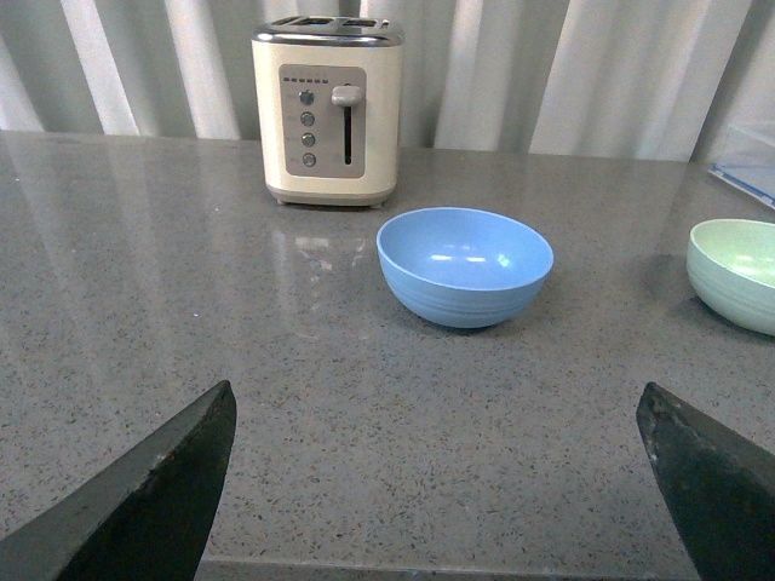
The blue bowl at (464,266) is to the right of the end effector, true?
Yes.
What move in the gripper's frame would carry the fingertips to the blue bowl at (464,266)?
6.2 centimetres right, 12.6 centimetres down and 31.7 centimetres forward.
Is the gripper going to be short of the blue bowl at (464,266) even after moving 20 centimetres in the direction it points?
Yes.
